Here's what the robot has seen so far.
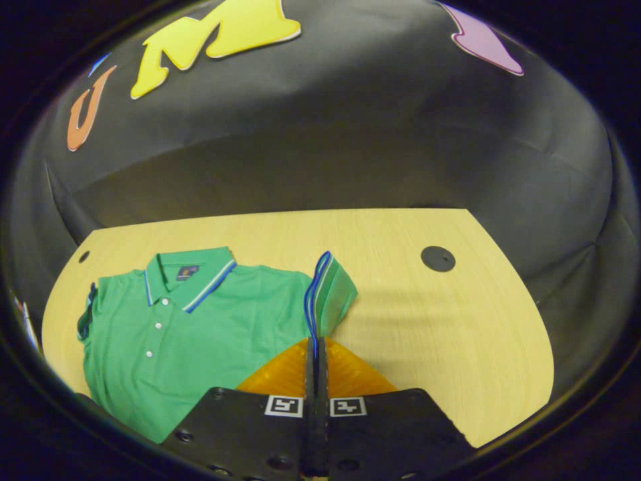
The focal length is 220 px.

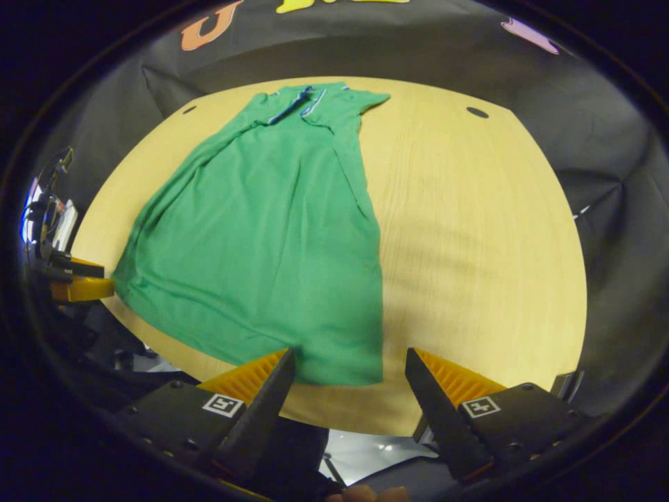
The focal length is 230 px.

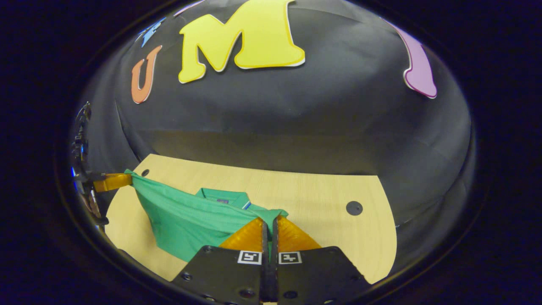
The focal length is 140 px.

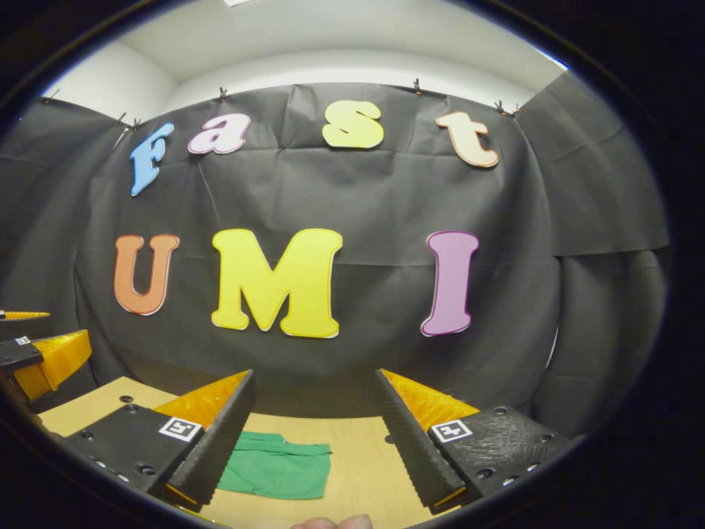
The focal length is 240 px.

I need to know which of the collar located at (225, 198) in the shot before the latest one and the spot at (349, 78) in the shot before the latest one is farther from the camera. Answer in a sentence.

Checking the collar located at (225, 198) in the shot before the latest one against the spot at (349, 78) in the shot before the latest one, the farther from the camera turns out to be the collar located at (225, 198) in the shot before the latest one.

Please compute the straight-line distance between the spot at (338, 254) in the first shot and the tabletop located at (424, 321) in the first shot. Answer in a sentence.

The spot at (338, 254) in the first shot and the tabletop located at (424, 321) in the first shot sit about 155 millimeters from each other.

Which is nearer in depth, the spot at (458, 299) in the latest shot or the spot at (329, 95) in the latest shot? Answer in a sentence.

The spot at (458, 299) in the latest shot and the spot at (329, 95) in the latest shot differ in depth, and the closer of them is the spot at (458, 299) in the latest shot.

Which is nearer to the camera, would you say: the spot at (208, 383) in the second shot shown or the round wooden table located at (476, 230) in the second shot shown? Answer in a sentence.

Comparing the spot at (208, 383) in the second shot shown with the round wooden table located at (476, 230) in the second shot shown, the nearer to the camera is the spot at (208, 383) in the second shot shown.

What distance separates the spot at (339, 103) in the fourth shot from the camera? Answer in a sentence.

The picture puts the spot at (339, 103) in the fourth shot at a depth of 675 millimeters.

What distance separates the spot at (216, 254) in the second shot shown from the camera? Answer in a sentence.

Seen from the camera, the spot at (216, 254) in the second shot shown lies at a depth of 201 millimeters.

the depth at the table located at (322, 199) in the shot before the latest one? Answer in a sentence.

From where the picture was taken, the table located at (322, 199) in the shot before the latest one is about 350 millimeters away.

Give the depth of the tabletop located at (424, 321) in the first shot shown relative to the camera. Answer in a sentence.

The camera is separated from the tabletop located at (424, 321) in the first shot shown by 201 millimeters.

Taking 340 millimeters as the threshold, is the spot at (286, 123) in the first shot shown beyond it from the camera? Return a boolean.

False

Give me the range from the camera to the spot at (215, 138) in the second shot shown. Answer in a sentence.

The camera sees the spot at (215, 138) in the second shot shown at a depth of 283 millimeters.

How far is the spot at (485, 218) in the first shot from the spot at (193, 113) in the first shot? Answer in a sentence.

The straight-line distance between the spot at (485, 218) in the first shot and the spot at (193, 113) in the first shot is 577 millimeters.

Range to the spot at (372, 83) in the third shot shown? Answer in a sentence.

The picture puts the spot at (372, 83) in the third shot shown at a depth of 173 millimeters.

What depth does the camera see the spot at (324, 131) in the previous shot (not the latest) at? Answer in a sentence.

Looking through the camera, the spot at (324, 131) in the previous shot (not the latest) is about 295 millimeters away.

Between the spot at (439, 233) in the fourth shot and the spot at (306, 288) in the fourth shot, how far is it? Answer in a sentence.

Between the spot at (306, 288) in the fourth shot and the spot at (439, 233) in the fourth shot, the distance is 373 millimeters.

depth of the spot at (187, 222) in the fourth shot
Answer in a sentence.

From where the picture was taken, the spot at (187, 222) in the fourth shot is about 566 millimeters away.

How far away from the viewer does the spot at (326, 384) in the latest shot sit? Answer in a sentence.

The z-distance from the camera to the spot at (326, 384) in the latest shot is 555 millimeters.

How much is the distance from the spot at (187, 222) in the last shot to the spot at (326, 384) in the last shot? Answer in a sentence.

The estimated distance from the spot at (326, 384) in the last shot to the spot at (187, 222) in the last shot is 669 millimeters.

